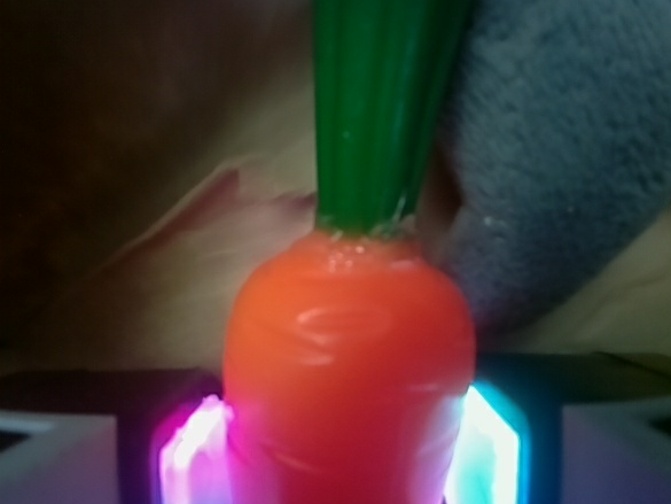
In the actual world, the spot at (236, 165) is how far from the spot at (217, 302)?
30 mm
How far is the spot at (236, 165) from where the picture was taken?
82 mm
Where along the depth axis is the spot at (236, 164), counting from the camera?
82 mm
camera to the spot at (184, 91) distance pls
75 mm
Estimate the distance between the camera and the spot at (192, 195).
83 mm
